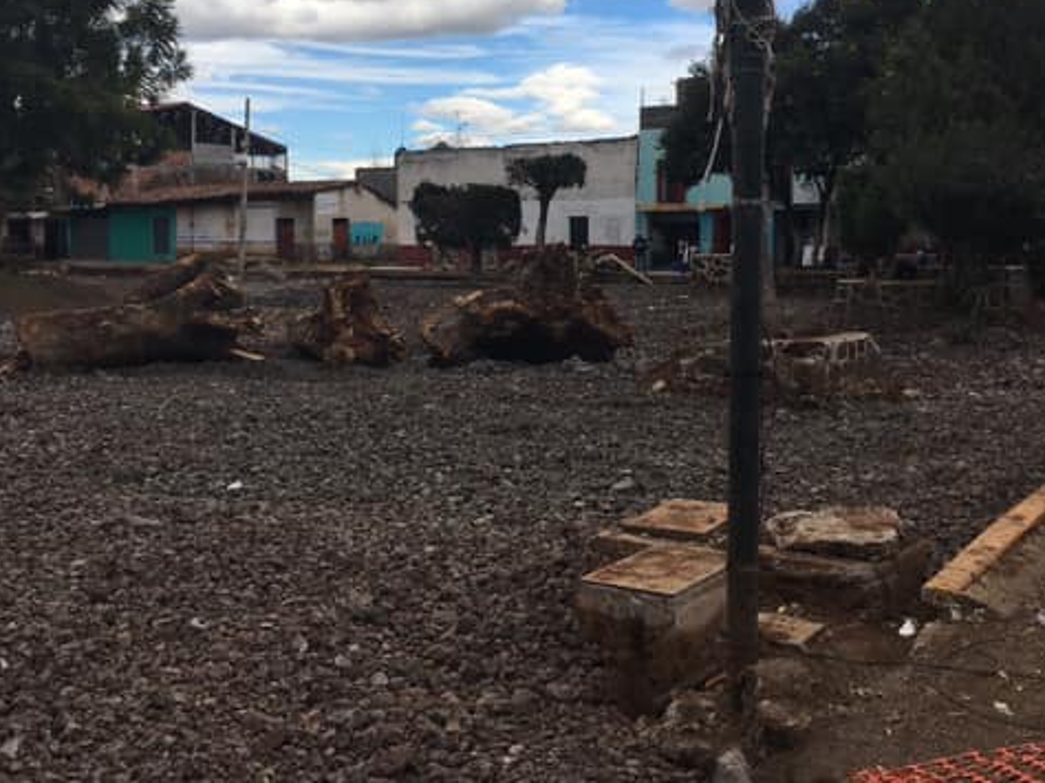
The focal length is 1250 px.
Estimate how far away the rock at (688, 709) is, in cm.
403.9
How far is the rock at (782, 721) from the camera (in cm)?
383.0
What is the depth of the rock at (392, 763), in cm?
375.2
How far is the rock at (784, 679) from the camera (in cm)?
417.6
